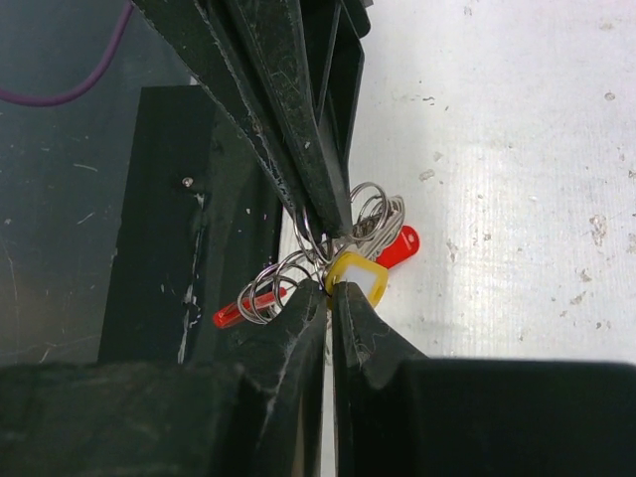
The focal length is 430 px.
> What forward advance puts the fingertips level with the red key seen at (227, 317)? In inches, please. Number only.
2.8
> How far do I shift left or right to line up with the red key seen at (227, 317)? In inches, please.
2.9 to the left
> Robot, how far forward along the tool axis is the yellow key seen at (362, 272) from your fingertips? In inches, please. Number only.
0.5
